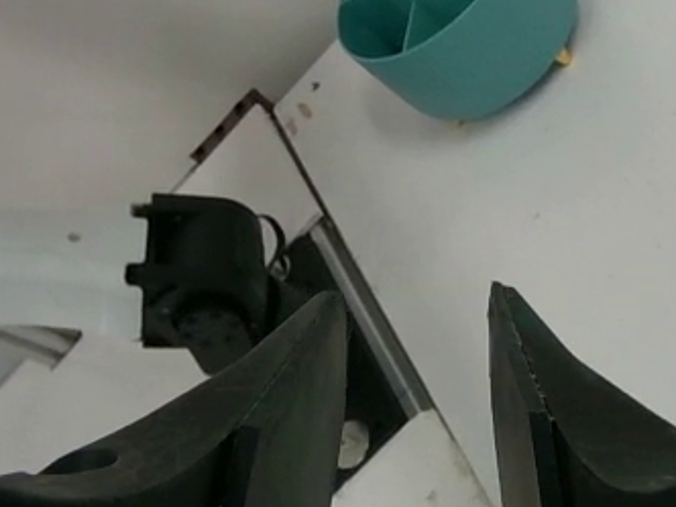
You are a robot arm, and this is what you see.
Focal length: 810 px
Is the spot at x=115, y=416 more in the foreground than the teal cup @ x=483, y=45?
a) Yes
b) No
b
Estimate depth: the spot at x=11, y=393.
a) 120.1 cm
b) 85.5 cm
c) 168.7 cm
b
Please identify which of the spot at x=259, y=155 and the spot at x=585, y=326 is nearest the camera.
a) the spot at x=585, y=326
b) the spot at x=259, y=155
a
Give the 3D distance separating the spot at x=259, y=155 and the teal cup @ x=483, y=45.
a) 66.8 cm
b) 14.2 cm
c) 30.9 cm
c
